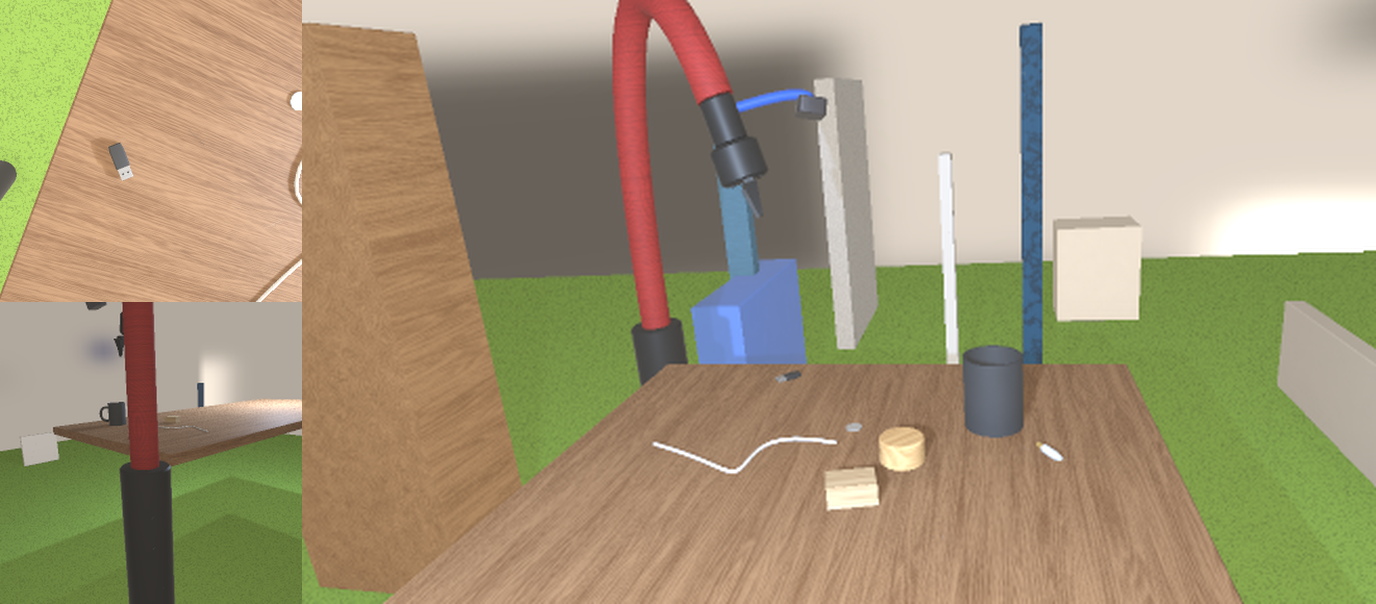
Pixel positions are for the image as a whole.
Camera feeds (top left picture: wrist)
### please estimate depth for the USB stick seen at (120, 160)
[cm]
~35.4 cm

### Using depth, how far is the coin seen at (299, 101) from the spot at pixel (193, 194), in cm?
~14.5 cm

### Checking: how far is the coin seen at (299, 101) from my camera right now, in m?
~0.382 m

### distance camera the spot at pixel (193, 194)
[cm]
~38.0 cm

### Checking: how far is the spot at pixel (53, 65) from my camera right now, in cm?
~116.8 cm

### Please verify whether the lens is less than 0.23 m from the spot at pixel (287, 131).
no

